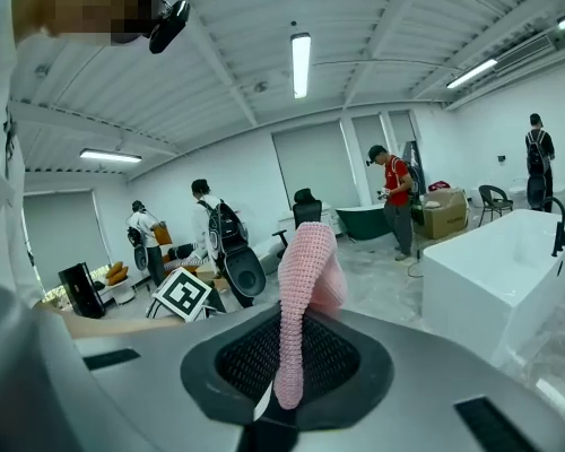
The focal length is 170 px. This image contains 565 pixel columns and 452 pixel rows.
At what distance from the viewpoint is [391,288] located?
59.82 inches

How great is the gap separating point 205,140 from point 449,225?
4764mm

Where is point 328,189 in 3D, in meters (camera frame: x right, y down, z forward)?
(0.995, -0.799, 3.570)

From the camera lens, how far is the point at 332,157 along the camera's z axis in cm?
345.6

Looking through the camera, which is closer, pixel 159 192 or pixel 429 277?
pixel 429 277

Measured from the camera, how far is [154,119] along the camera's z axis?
204.7cm

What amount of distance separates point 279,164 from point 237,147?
38.57 inches

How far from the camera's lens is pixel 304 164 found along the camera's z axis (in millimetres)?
3517

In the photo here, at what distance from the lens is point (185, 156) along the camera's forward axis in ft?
11.272

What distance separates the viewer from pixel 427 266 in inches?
36.55

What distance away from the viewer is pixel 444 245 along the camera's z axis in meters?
0.925

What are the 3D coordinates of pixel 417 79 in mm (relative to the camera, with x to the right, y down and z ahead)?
(2715, -2963, 2152)

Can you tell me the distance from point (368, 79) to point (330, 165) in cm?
190.2

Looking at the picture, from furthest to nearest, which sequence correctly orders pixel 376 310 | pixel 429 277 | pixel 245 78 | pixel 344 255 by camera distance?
pixel 344 255
pixel 245 78
pixel 376 310
pixel 429 277

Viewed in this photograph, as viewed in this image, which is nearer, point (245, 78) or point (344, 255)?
point (245, 78)

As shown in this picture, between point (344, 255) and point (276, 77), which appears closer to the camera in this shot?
point (276, 77)

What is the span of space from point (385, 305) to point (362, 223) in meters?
1.798

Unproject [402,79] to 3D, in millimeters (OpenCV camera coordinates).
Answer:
(2359, -2896, 2228)

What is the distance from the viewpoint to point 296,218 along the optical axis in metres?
2.465

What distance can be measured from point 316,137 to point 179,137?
2.899 metres

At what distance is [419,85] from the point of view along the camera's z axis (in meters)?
2.265

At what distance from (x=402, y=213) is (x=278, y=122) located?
9.754 feet

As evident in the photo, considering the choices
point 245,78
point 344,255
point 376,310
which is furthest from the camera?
point 344,255
